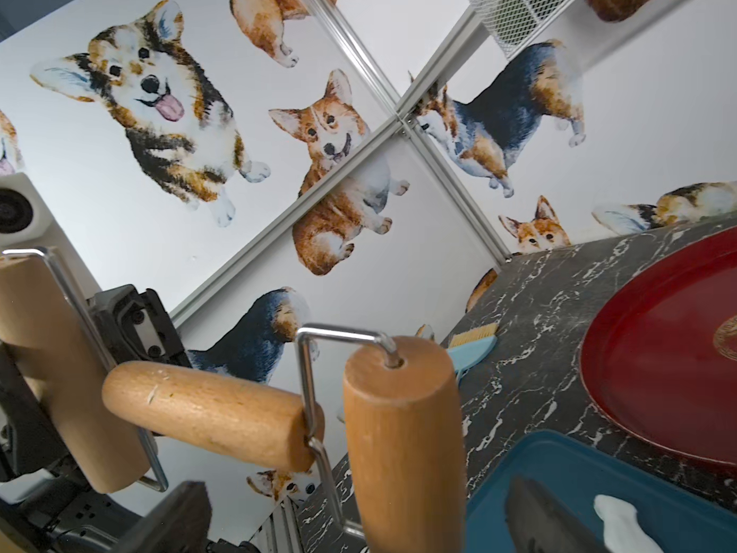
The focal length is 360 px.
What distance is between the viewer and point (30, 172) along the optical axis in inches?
25.39

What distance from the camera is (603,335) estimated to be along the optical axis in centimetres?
45.9

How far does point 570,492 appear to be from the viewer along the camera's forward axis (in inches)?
13.36

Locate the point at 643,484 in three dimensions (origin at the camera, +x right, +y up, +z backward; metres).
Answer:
(0.234, -0.166, -0.303)

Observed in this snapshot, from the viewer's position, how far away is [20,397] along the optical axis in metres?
0.140

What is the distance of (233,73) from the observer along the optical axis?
0.778 m

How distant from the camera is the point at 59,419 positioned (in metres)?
0.148

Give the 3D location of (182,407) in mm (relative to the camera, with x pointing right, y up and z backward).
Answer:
(-67, -44, -125)

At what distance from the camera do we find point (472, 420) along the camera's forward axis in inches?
20.46

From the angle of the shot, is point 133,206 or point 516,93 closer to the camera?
point 516,93

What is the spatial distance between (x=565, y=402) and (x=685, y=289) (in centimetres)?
19.1

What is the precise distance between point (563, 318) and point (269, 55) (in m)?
0.776

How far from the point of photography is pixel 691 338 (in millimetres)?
383

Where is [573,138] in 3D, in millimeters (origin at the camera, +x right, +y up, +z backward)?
(343, 214, -620)

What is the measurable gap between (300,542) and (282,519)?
11.1cm

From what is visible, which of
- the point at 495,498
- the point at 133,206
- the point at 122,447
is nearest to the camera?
the point at 122,447

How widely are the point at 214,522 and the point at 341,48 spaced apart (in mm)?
1007

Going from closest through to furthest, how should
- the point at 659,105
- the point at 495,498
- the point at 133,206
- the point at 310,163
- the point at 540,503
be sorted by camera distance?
the point at 540,503 → the point at 495,498 → the point at 659,105 → the point at 133,206 → the point at 310,163

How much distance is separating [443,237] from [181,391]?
0.813 metres

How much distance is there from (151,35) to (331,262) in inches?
22.14

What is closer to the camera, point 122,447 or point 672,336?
point 122,447

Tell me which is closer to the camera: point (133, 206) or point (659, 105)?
point (659, 105)

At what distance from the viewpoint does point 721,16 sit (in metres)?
0.418
